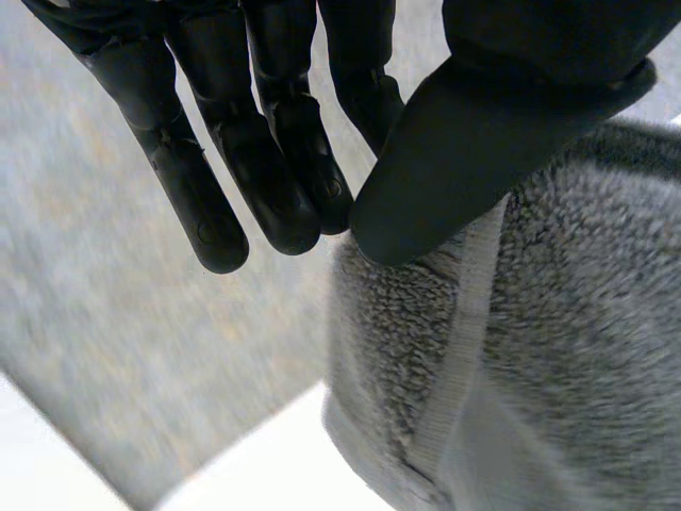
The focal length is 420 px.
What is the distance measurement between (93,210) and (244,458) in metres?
0.39

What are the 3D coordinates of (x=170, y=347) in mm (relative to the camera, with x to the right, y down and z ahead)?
(-239, 124, 582)

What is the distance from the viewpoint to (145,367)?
0.58 m

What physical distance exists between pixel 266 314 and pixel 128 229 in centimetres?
21.9

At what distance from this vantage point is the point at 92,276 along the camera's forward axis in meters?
0.55

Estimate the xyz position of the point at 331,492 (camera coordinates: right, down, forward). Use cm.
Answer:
(-1.1, 25.2, 44.7)

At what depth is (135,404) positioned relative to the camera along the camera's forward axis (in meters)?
0.58

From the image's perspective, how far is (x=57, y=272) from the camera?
53.9 centimetres

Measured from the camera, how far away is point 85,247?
1.782 ft

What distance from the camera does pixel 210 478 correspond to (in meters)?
0.58

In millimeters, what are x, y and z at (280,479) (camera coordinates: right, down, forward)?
(-73, 264, 497)

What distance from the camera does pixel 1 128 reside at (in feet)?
1.67

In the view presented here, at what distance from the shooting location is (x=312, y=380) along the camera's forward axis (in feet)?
2.08

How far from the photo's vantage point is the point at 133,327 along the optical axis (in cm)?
56.7

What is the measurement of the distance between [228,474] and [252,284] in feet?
0.85

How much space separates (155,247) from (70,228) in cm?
10.6

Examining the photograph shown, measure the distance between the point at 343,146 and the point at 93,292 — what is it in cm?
39.6

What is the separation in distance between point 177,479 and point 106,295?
28.7 cm
